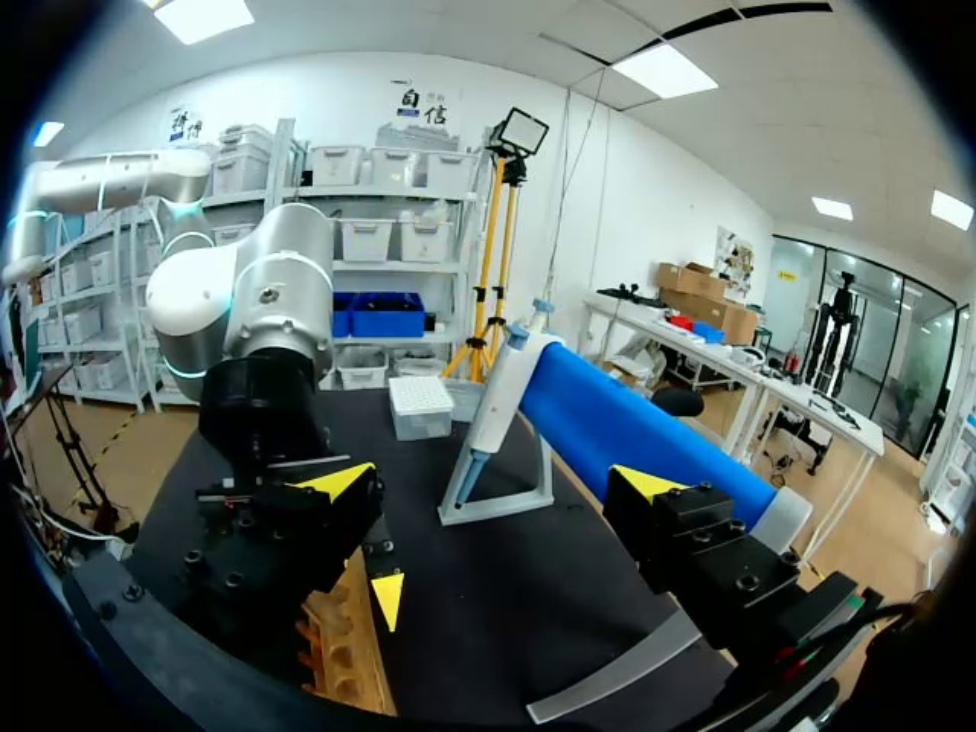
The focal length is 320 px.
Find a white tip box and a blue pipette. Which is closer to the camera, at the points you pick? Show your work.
White tip box: pixel (420, 409), depth ≈ 54.1 cm
Blue pipette: pixel (516, 371), depth ≈ 26.7 cm
Compare the depths: 26.7 < 54.1
Closer: blue pipette
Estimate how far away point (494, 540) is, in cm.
36.6
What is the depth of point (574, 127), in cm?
218.2
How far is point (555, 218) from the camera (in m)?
2.444
